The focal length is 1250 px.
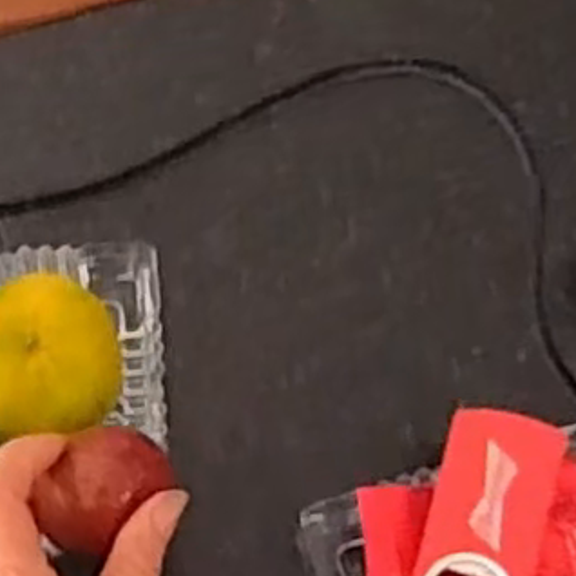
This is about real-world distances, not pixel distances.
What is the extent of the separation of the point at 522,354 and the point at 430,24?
0.509 ft

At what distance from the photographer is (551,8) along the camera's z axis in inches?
22.70

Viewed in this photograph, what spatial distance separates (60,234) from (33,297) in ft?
0.24

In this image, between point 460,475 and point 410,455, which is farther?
point 410,455

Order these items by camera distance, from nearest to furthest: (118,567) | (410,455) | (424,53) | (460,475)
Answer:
(118,567) < (460,475) < (410,455) < (424,53)

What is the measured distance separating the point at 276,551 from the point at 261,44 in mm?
221

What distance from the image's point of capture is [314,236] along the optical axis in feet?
1.78

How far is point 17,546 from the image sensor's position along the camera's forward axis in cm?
37.6

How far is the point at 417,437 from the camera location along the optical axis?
517 millimetres

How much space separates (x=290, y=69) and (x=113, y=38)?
0.08 metres

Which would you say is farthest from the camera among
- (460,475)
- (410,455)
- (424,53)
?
(424,53)

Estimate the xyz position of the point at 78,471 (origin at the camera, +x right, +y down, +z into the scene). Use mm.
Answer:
(-71, 62, 417)

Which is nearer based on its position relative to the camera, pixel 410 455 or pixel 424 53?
pixel 410 455

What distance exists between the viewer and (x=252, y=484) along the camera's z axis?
511 millimetres

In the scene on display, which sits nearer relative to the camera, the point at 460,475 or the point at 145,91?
the point at 460,475

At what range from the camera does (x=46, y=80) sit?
0.54 m

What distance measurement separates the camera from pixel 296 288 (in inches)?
21.00

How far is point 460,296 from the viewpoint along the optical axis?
537mm

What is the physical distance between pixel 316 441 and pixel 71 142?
0.17 metres

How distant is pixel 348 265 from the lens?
0.54 m

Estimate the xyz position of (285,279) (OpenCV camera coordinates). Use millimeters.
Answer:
(-1, -3, 533)

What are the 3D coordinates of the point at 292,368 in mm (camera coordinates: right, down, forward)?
(2, 34, 523)

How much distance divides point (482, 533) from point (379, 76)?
0.21m
